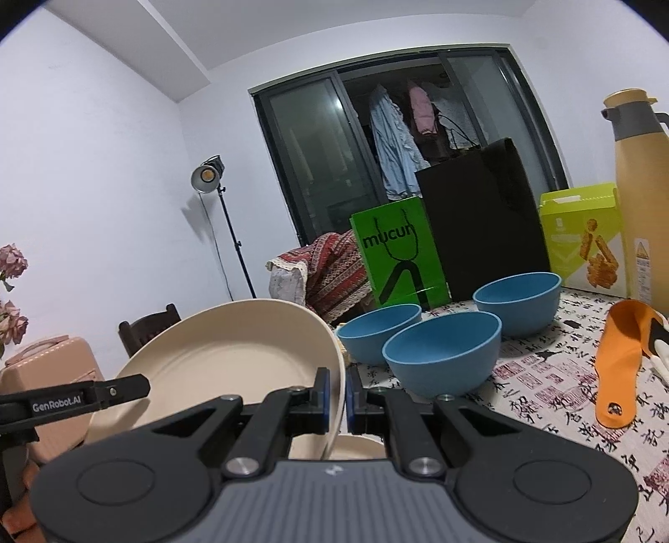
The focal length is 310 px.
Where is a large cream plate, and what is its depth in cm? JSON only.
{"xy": [249, 349], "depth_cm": 21.3}
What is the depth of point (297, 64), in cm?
192.1
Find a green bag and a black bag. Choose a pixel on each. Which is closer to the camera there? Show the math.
Green bag: at (393, 234), depth ~ 71.2 cm
Black bag: at (481, 211), depth ~ 62.1 cm
Depths: 62.1 < 71.2
Answer: black bag
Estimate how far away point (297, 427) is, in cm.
9.3
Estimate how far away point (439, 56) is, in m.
1.930
